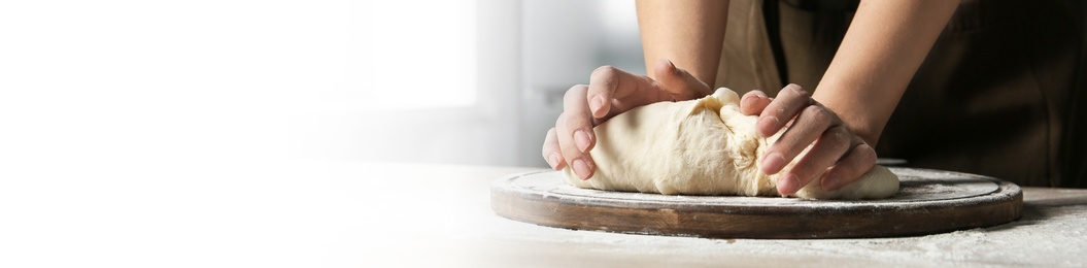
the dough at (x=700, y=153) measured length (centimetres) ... 22.6
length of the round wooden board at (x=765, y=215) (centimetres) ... 36.9
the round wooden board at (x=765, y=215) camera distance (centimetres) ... 107.6
